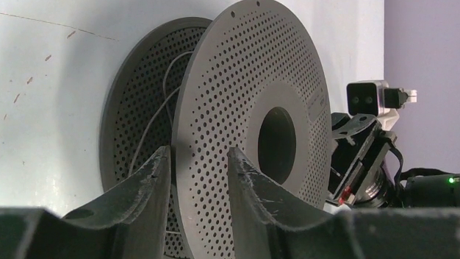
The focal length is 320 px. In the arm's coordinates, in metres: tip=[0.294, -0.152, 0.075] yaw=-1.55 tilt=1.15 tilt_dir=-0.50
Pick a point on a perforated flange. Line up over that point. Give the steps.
Perforated flange: pixel (135, 99)
Spot straight below the gripper: (188, 154)
Gap right in the picture ≈ 0.011 m (as if seen from straight overhead; perspective puts the point's pixel left of the landing spot)
Gap up in the picture ≈ 0.031 m
Picture right, in the arm's axes = (cos(yaw), sin(yaw)) = (cos(-1.55), sin(-1.55)) = (0.021, -1.000)
Picture up, in the arm's axes = (-sin(yaw), cos(yaw)) = (1.000, 0.021)
Move = gap right × picture right + gap up × picture up = 0.011 × (0.021, -1.000) + 0.031 × (1.000, 0.021) = (0.031, -0.010) m
Target = tip + move = (0.294, -0.152) + (0.031, -0.010) = (0.325, -0.162) m
Distance to move = √(0.031² + (-0.010)²) = 0.033 m
Lined up to begin with (within 0.02 m)? 0.033 ≥ 0.02, so no
